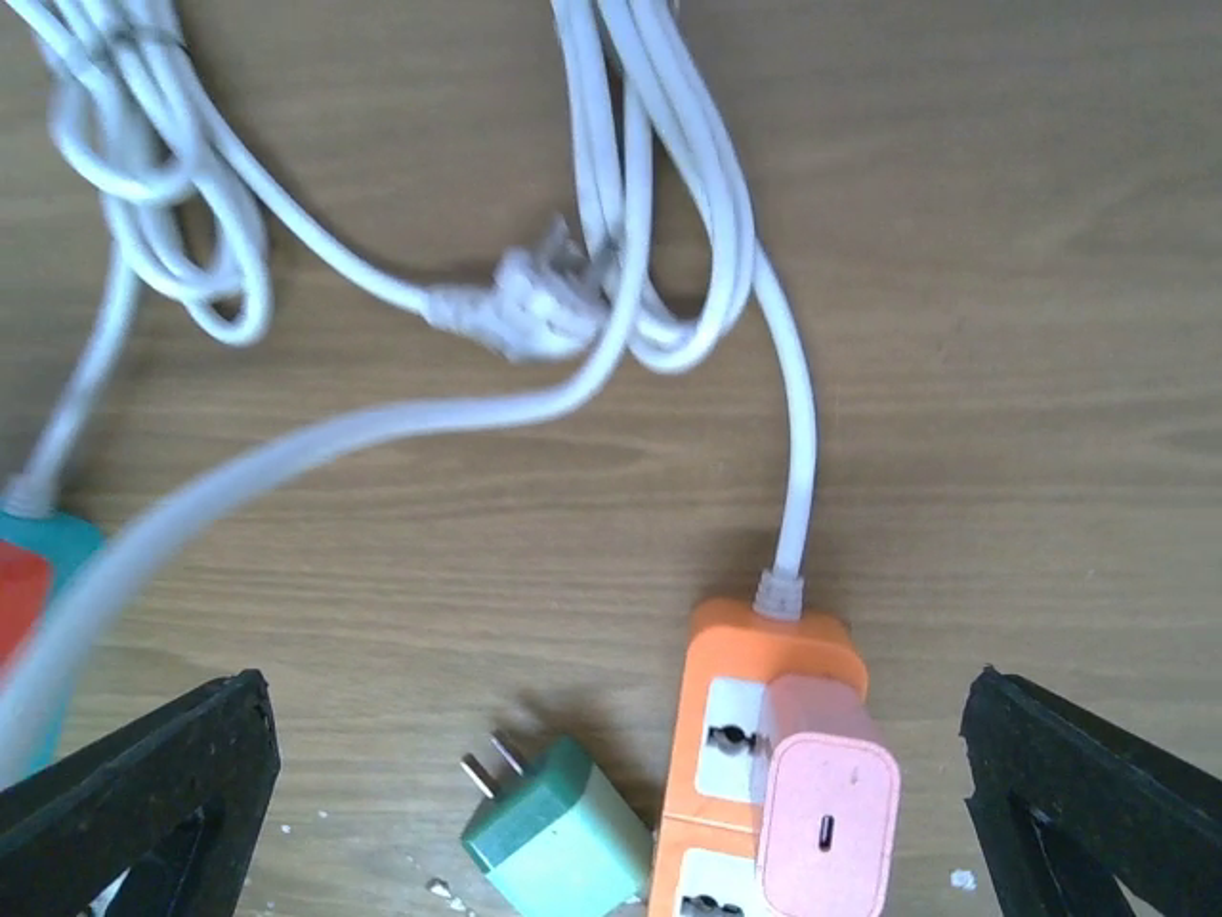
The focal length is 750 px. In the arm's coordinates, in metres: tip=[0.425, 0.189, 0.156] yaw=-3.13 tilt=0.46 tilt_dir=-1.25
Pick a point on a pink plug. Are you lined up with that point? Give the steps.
Pink plug: at (825, 782)
Spot straight below the gripper: (684, 559)
Error right in the picture ~ 0.034 m
Error up in the picture ~ -0.036 m
Picture right, in the arm's axes = (cos(yaw), sin(yaw)) = (cos(-3.13), sin(-3.13)) = (-1.000, -0.012)
Picture up, in the arm's axes = (-sin(yaw), cos(yaw)) = (0.012, -1.000)
Move = error right * picture right + error up * picture up = 0.034 * (-1.000, -0.012) + (-0.036) * (0.012, -1.000) = (-0.034, 0.036) m
Target = tip + move = (0.425, 0.189) + (-0.034, 0.036) = (0.391, 0.225) m
Length of the move = sqrt((-0.034)**2 + 0.036**2) = 0.050 m
Lined up (within 0.02 m)? 0.050 >= 0.02, so no
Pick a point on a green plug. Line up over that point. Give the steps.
Green plug: at (554, 835)
Spot straight below the gripper: (684, 559)
Error right in the picture ~ -0.037 m
Error up in the picture ~ -0.077 m
Picture right, in the arm's axes = (cos(yaw), sin(yaw)) = (cos(-3.13), sin(-3.13)) = (-1.000, -0.012)
Picture up, in the arm's axes = (-sin(yaw), cos(yaw)) = (0.012, -1.000)
Move = error right * picture right + error up * picture up = -0.037 * (-1.000, -0.012) + (-0.077) * (0.012, -1.000) = (0.036, 0.077) m
Target = tip + move = (0.425, 0.189) + (0.036, 0.077) = (0.461, 0.266) m
Length of the move = sqrt(0.036**2 + 0.077**2) = 0.085 m
Lined up already (within 0.02 m)? 0.085 >= 0.02, so no
